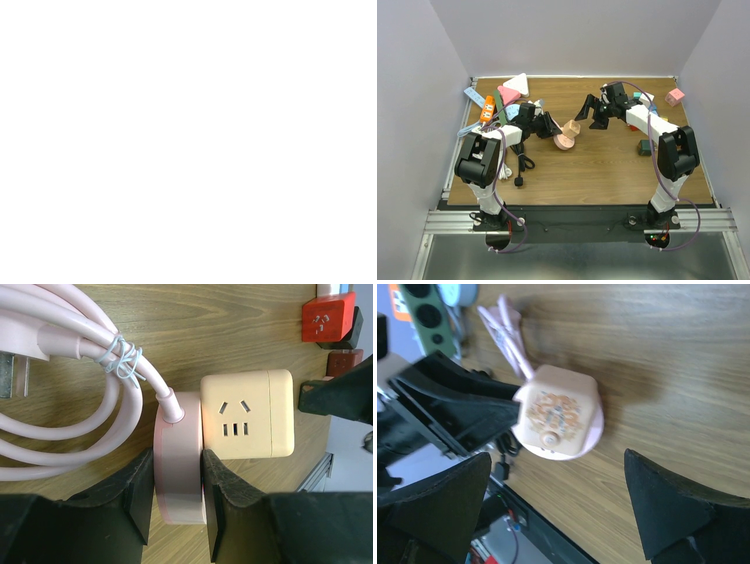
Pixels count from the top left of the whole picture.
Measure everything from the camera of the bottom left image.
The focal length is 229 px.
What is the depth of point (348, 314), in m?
0.349
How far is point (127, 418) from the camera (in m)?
0.121
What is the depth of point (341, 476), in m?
0.744
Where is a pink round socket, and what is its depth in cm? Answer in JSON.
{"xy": [178, 438], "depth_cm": 13.6}
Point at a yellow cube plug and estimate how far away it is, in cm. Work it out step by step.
Pixel: (245, 415)
Edge pixels: (202, 416), (293, 412)
Apparent size = sqrt((293 - 202)**2 + (416 - 412)**2) = 91 px
Actual size ~ 5.7 cm
Distance from the camera = focal length * actual size / apparent size = 229 * 5.7 / 91 = 14.3 cm
